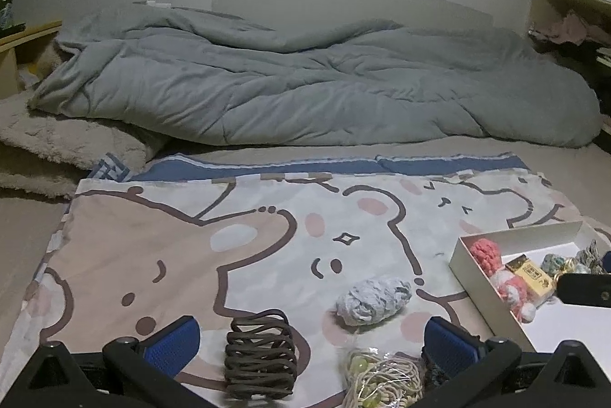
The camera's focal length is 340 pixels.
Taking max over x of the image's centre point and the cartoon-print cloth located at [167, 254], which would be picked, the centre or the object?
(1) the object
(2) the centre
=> 2
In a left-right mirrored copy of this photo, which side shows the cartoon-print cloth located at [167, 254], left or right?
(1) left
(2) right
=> 2
